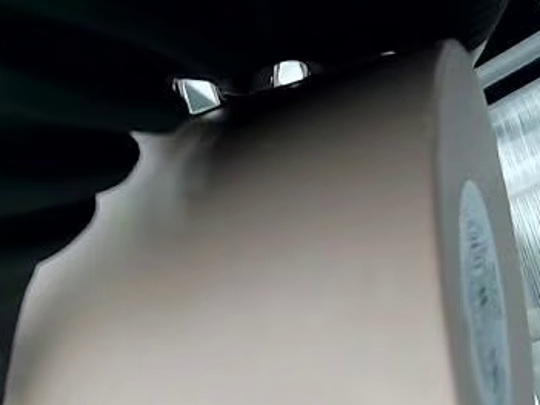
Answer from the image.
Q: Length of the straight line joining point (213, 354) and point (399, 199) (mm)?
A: Just about 36 mm.
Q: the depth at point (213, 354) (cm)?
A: I'd estimate 7 cm.
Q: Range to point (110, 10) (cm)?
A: I'd estimate 5 cm.
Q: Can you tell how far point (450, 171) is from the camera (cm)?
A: Roughly 7 cm from the viewpoint.
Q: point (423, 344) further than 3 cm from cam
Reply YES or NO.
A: YES.
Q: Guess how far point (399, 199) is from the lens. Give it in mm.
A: Close to 64 mm.
